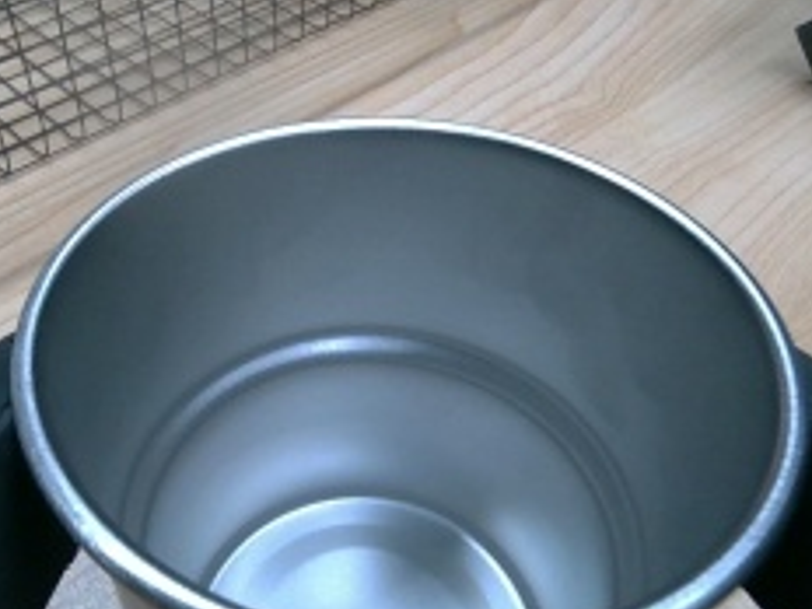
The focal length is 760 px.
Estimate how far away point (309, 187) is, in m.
0.10
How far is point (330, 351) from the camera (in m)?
0.12
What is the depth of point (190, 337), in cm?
10.1
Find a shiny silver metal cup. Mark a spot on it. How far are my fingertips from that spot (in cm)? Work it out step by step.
Where the fingertips would meet: pixel (373, 365), depth: about 11.4 cm
Shiny silver metal cup: pixel (407, 407), depth: about 12.2 cm
Forward = object depth - fingertip depth = 12.2 - 11.4 = 0.8 cm
Right of the fingertips: about 0.6 cm
Down from the fingertips: about 0.7 cm
Total distance = sqrt(forward^2 + right^2 + down^2) = sqrt(0.8^2 + 0.6^2 + 0.7^2) = 1.2 cm
